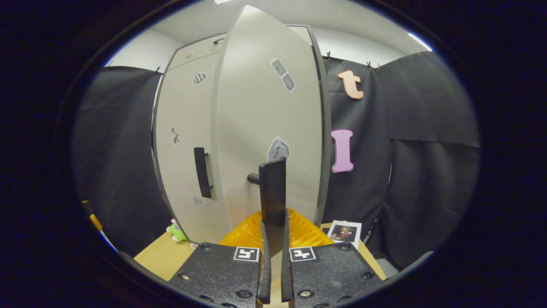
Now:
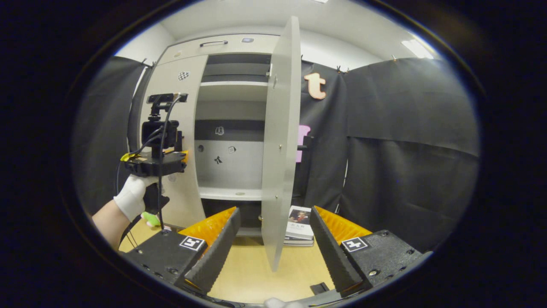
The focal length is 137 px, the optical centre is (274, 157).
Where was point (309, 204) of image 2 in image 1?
[350, 216]
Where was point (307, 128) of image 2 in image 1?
[349, 132]
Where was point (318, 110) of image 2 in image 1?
[359, 111]
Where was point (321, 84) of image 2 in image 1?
[357, 83]
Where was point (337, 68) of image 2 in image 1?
[368, 64]
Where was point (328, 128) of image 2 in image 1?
[371, 131]
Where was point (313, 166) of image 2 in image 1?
[356, 174]
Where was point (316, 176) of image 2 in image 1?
[359, 185]
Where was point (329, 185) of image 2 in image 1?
[372, 194]
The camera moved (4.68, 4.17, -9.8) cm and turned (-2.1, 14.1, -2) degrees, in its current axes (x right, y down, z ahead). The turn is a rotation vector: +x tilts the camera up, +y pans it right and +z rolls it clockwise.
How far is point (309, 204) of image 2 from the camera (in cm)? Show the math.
Match in image 1: (350, 216)
Lens distortion: too large to triangulate
Depth ~ 114.9 cm
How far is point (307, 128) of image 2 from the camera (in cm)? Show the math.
Match in image 1: (349, 132)
Lens distortion: too large to triangulate
Depth ~ 99.2 cm
